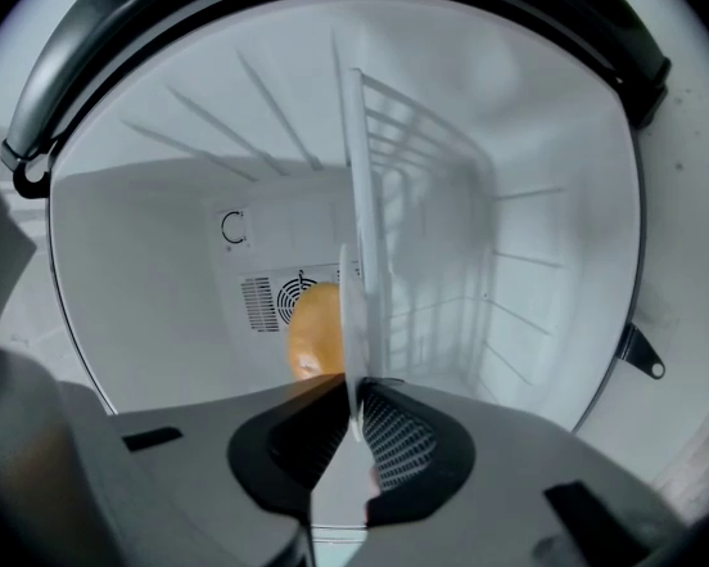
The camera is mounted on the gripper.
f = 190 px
Q1. Roughly how far is the orange near [312, 325] from the spot at pixel [243, 166] in the actual scene in cm?
A1. 17 centimeters

Q2. Roughly how far is the spot at pixel [483, 211] from the spot at pixel [247, 122] in the actual scene in cm?
A2. 27 centimeters

Q3. Roughly how far is the spot at pixel [350, 397] from the spot at pixel [420, 352] in the actual scene in cm?
A3. 24 centimeters

Q4. Roughly how far is the spot at pixel [185, 199] from the spot at pixel [294, 331] in the actual scene in cm?
A4. 22 centimeters

Q5. What's the camera's distance to the spot at pixel [243, 166] in cm?
A5. 16 centimeters

